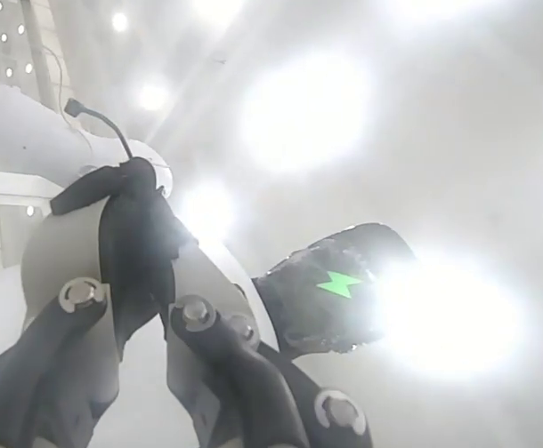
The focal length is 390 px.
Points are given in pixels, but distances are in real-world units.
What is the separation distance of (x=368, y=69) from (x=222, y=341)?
4.568 metres

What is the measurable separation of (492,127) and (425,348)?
7.147 feet

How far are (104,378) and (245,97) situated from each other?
4.965 meters

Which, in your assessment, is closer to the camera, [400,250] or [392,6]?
[400,250]

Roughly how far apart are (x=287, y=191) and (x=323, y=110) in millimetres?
955

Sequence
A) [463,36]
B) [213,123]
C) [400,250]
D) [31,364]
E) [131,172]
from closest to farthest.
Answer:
[31,364]
[131,172]
[400,250]
[463,36]
[213,123]

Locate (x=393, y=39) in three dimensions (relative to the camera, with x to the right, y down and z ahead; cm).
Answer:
(102.3, -173.2, 417.0)

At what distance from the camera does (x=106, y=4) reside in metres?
5.352

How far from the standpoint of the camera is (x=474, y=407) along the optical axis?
183.25 inches

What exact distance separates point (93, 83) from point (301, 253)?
234.92 inches

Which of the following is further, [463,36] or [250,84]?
[250,84]

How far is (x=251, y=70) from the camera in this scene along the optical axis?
15.394ft

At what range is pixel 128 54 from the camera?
532.9cm

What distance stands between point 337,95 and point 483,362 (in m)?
2.880

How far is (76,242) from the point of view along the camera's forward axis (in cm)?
9.6

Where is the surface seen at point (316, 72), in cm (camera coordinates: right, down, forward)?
(38.2, -160.9, 447.1)

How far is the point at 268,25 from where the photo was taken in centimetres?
452.4

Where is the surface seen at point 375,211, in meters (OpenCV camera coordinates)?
(0.934, -0.146, 4.580)

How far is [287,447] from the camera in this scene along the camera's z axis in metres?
0.068

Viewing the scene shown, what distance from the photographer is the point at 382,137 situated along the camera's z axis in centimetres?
440.4

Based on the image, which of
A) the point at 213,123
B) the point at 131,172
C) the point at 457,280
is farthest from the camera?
the point at 213,123

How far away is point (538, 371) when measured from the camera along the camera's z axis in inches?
173.62

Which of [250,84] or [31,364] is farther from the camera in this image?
[250,84]
